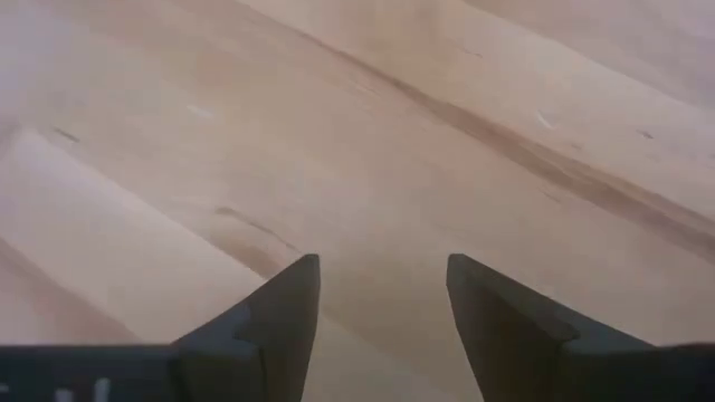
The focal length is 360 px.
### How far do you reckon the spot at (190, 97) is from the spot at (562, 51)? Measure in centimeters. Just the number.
15.3

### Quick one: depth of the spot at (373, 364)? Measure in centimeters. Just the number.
12.4

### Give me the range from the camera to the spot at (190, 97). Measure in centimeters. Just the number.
14.9

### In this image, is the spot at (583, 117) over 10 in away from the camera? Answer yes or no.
no

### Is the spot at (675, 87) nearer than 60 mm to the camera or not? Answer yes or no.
no

